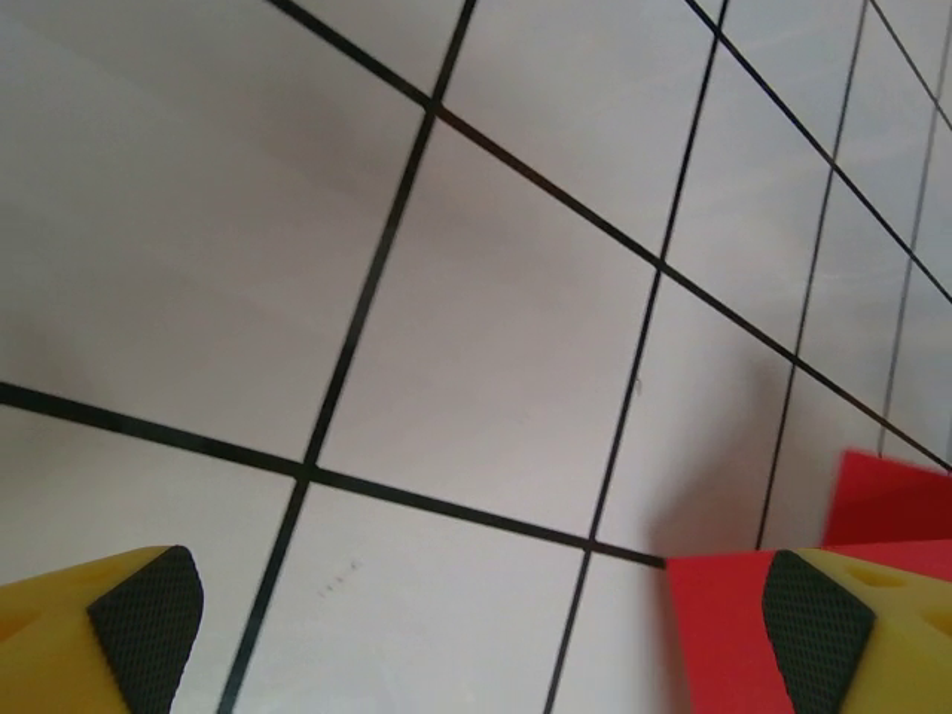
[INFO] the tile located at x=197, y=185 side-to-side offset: left by 6.1 cm
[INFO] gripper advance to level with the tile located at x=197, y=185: 5.9 cm
